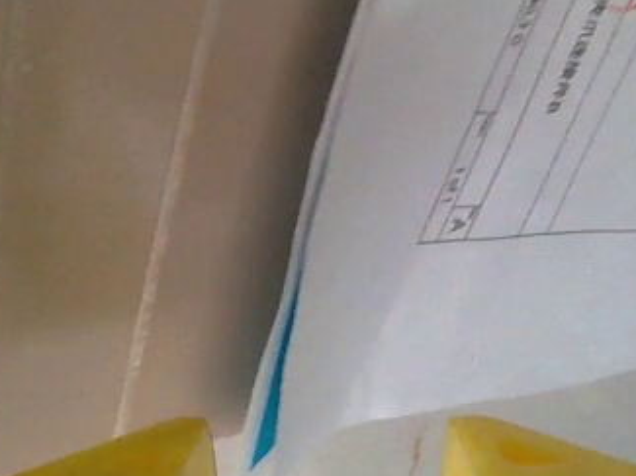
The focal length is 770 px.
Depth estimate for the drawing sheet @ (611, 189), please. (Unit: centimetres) 15.3 centimetres
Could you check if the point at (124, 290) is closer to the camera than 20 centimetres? yes
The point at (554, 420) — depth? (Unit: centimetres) 21.1 centimetres
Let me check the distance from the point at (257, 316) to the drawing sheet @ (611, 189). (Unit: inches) 3.1 inches
